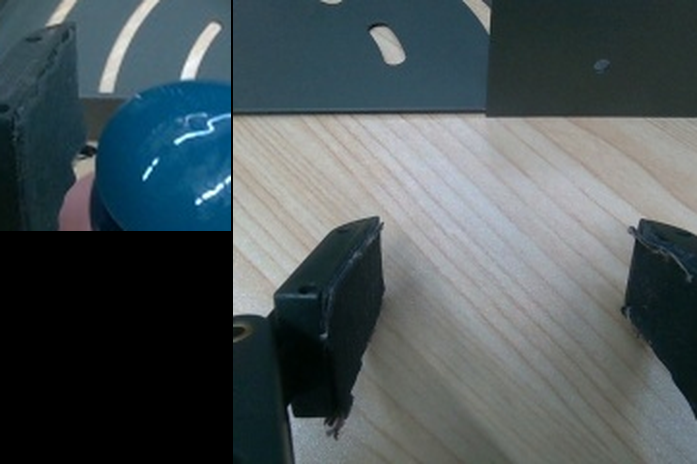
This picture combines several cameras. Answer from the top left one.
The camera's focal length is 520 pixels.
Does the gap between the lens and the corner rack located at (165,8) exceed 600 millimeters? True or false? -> false
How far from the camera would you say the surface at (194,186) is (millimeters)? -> Approximately 90 millimeters.
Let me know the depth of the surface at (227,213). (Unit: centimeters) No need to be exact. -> I'd say 9 centimeters.
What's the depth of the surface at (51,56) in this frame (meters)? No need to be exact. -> Depth: 0.09 meters.
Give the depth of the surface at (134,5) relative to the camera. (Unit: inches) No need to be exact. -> Its depth is about 12 inches.
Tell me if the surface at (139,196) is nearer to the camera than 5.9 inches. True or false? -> true
